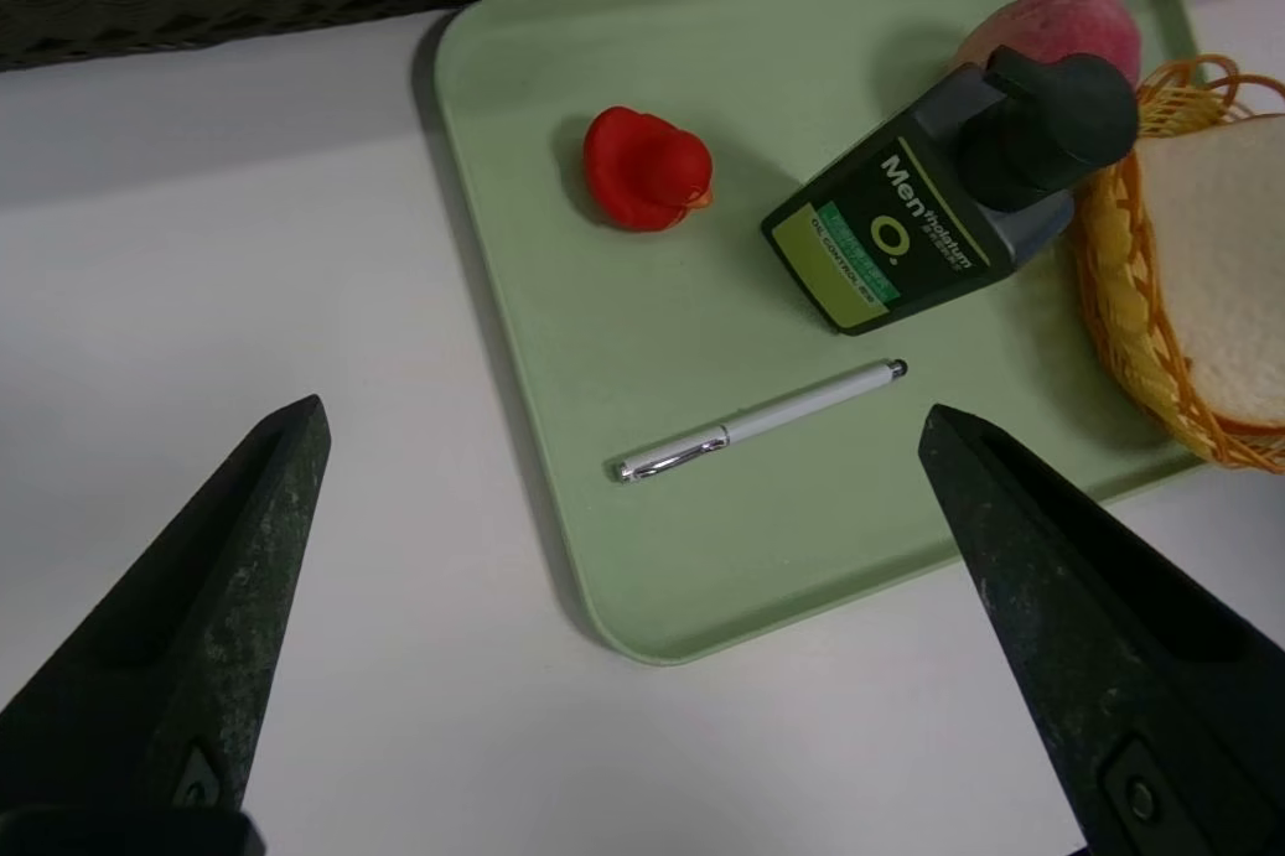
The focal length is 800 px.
- measured depth of the black bottle: 25.6 cm
- the black bottle width across: 6.0 cm
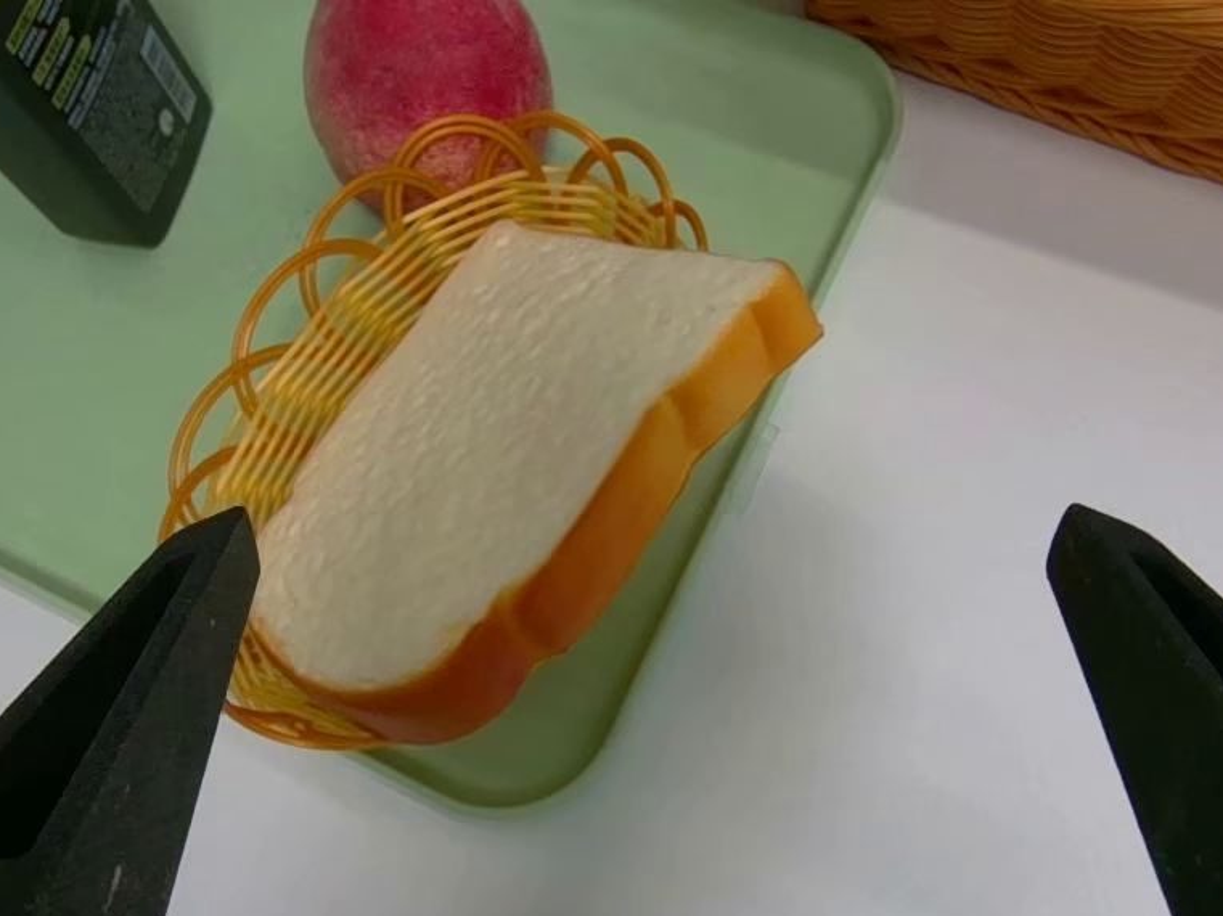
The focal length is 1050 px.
- measured depth of the small yellow wicker dish located at (x=290, y=380): 28.1 cm
- the bread slice width across: 12.9 cm
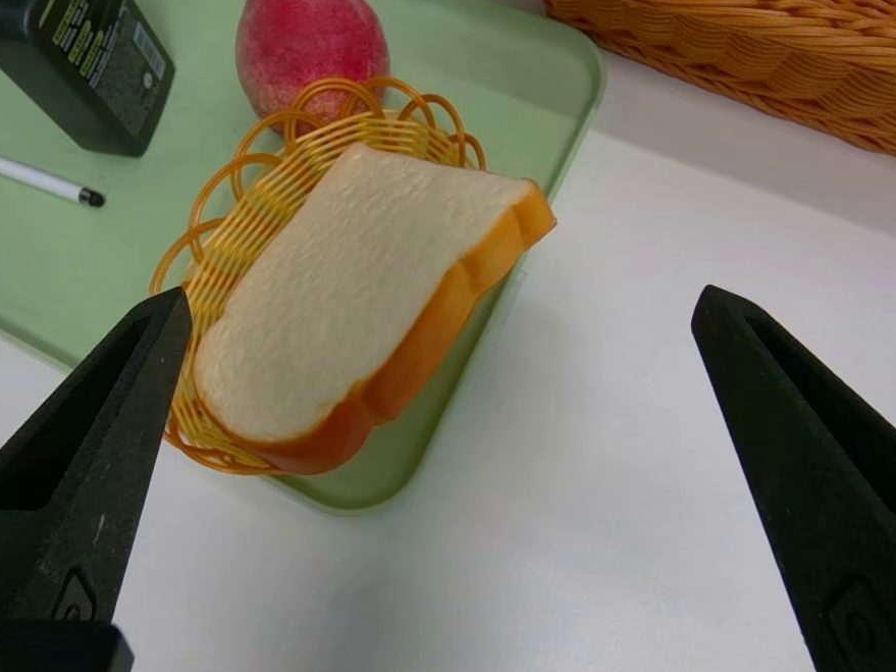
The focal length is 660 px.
- measured depth of the dark green pump bottle: 26.9 cm
